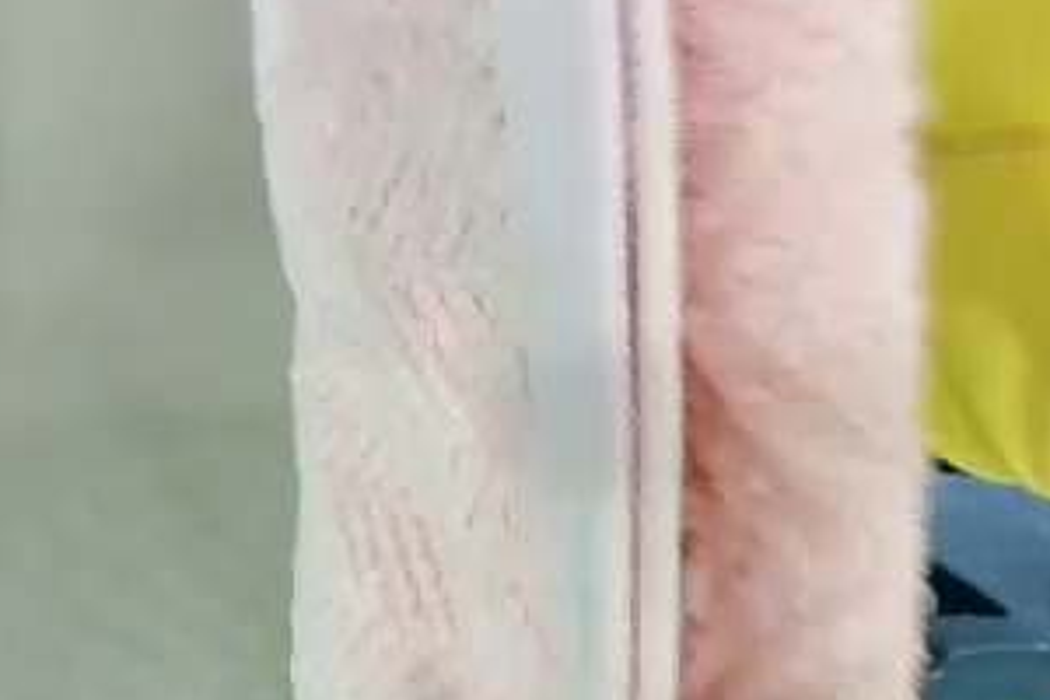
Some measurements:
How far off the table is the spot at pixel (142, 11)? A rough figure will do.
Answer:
Its height is 0 mm.
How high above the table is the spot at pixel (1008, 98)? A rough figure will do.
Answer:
It's 131 mm up.
